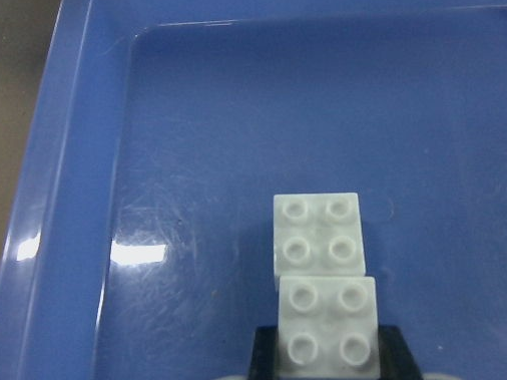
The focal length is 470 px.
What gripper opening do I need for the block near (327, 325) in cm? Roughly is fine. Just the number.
3
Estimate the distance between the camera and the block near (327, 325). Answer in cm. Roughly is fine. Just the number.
15
